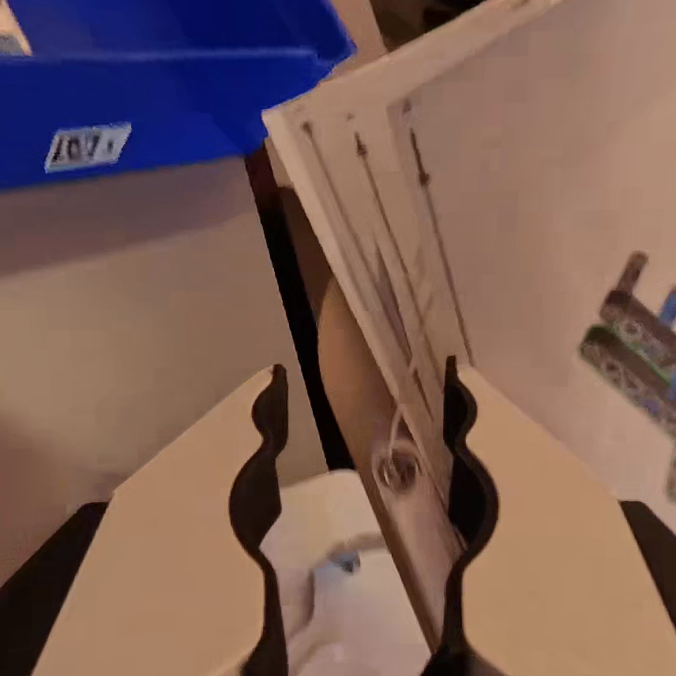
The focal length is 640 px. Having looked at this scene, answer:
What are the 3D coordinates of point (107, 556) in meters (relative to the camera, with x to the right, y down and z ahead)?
(-0.030, 0.029, 0.081)

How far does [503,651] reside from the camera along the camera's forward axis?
66mm

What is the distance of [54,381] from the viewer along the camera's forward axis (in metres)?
0.31

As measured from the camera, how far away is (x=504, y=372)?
0.15m

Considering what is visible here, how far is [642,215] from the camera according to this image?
5.33 inches

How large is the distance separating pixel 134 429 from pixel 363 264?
0.18 meters

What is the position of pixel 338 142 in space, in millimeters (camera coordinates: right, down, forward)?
(1, -57, 207)

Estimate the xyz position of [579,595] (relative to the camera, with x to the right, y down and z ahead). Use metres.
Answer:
(0.030, 0.032, 0.073)

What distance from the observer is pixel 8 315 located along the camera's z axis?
0.31 metres

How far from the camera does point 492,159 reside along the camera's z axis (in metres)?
0.15

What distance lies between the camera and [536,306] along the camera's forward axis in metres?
0.14

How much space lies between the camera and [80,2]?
0.42 meters

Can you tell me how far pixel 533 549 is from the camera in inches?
3.15
